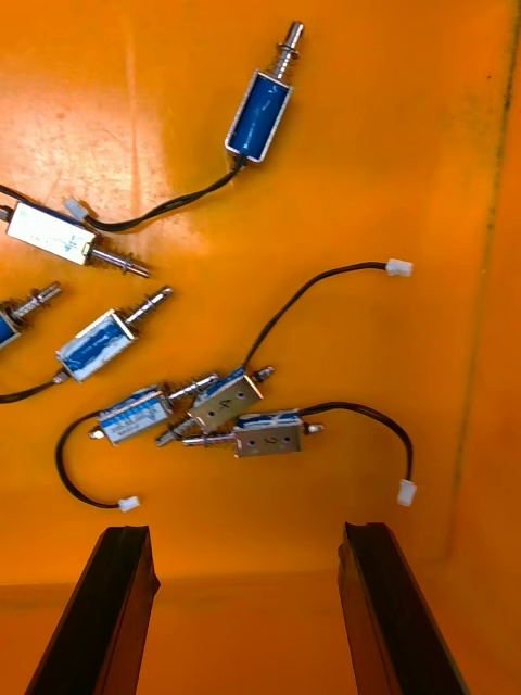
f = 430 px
Is the camera closer to the spot at <470, 457> than to the spot at <413, 592>?
no
What's the length of the vector from the spot at <410, 47> to the spot at <139, 275>? In inches, please. Number only.
5.5
What's the depth of the spot at <259, 159> in this frame? In inches, please. Number only.
6.3
